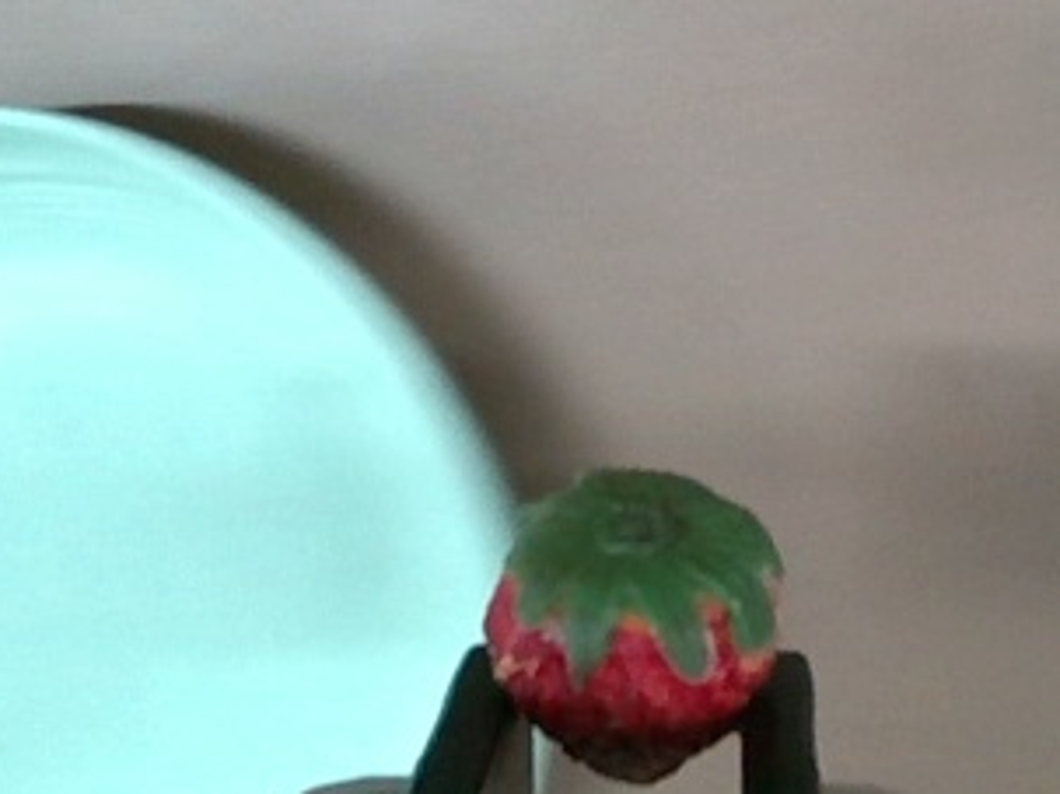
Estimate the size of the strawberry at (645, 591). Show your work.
Real span ≈ 3.2 cm
Edge pixels: (586, 763), (684, 479)
Span in pixels = √((684 − 586)² + (763 − 479)²) = 300 px
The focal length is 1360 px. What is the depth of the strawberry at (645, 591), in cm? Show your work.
Depth = focal length × real span ÷ span in pixels = 1360 × 3.2 ÷ 300 = 14.5 cm
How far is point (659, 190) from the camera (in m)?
0.242
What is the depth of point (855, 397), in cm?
24.4
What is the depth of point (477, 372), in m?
0.253
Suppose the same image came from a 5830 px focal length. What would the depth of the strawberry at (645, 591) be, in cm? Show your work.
Depth = focal length × real span ÷ span in pixels = 5830 × 3.2 ÷ 300 = 62.2 cm
